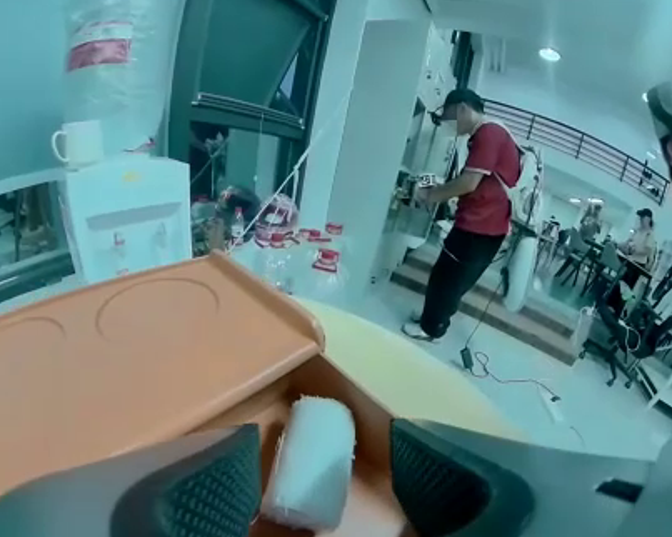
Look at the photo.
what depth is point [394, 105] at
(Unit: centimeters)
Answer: 135.8 centimeters
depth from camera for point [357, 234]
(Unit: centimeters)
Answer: 166.3 centimeters
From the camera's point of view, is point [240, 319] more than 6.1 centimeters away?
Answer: Yep
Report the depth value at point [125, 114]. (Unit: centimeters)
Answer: 41.8 centimeters
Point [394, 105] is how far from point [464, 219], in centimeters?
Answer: 76.1 centimeters
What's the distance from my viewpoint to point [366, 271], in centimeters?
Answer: 169.4 centimeters
